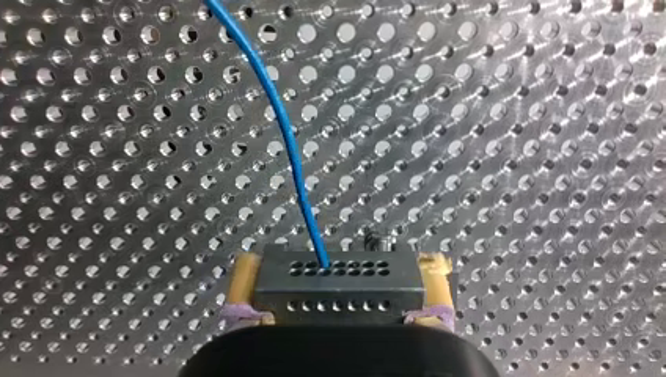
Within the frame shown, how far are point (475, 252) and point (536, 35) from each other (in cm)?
12.7

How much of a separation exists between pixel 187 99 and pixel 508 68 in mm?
174

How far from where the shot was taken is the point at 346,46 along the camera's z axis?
9.78 inches

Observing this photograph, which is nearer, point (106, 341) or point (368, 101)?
point (368, 101)

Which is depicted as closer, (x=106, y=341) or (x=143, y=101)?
(x=143, y=101)

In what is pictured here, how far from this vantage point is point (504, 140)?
0.869 ft

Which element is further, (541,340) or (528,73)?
(541,340)

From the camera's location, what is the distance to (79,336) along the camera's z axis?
322mm

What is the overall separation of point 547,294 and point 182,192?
0.770 feet

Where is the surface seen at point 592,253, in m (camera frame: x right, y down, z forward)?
(0.156, 0.031, 0.288)

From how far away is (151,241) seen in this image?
0.982ft

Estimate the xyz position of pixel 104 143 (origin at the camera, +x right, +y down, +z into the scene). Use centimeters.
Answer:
(-13.1, -3.3, 27.0)

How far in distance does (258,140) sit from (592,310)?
0.770 feet

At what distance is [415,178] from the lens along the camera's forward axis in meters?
0.278

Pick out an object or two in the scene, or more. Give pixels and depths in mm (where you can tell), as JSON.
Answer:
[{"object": "perforated table", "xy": [511, 157], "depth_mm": 268}, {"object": "blue cable", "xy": [274, 101]}, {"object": "connector", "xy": [354, 296]}]

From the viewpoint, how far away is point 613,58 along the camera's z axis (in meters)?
0.246

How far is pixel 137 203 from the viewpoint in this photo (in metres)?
0.288

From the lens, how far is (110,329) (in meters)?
0.320
